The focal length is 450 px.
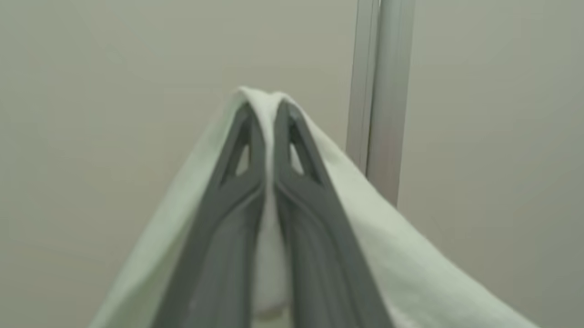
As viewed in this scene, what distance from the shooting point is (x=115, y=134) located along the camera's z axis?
42.4cm

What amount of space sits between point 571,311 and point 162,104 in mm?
593

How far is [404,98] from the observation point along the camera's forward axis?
1.667 ft

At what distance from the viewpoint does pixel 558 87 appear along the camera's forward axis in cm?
56.5

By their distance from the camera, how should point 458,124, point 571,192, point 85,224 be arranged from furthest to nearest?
point 571,192 > point 458,124 > point 85,224

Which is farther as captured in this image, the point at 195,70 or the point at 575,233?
the point at 575,233

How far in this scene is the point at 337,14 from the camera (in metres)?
0.471

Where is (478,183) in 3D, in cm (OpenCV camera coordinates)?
(22.6, 2.2, 55.6)

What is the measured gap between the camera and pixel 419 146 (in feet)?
1.722

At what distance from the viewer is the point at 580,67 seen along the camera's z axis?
567mm

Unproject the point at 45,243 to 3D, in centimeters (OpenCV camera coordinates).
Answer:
(-22.7, 7.3, 42.2)

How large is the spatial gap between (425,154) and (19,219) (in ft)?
1.392

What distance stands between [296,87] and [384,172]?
0.470ft

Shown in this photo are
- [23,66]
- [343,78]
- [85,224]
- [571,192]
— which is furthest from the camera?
[571,192]

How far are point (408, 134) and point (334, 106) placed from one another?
97 millimetres

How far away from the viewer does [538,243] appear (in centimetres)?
59.9

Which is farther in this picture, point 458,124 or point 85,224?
point 458,124

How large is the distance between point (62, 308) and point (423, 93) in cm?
43.3

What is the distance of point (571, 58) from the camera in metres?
0.560

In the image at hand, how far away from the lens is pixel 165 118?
1.429 ft

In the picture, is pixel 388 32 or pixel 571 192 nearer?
pixel 388 32

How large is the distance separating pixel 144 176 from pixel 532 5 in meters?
0.492

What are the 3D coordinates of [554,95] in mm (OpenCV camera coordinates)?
(333, -86, 565)
